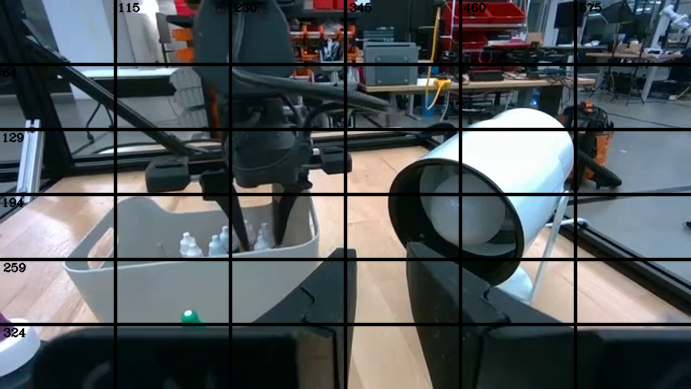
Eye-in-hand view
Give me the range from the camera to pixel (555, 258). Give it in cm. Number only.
39.8
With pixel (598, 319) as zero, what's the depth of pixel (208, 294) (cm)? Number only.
-4.2
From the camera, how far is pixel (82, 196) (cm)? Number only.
55.8
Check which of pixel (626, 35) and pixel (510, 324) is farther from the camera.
pixel (626, 35)
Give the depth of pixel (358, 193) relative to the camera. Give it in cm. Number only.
56.8
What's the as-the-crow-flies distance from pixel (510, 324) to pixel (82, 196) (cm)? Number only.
67.6
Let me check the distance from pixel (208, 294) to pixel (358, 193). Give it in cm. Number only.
33.7
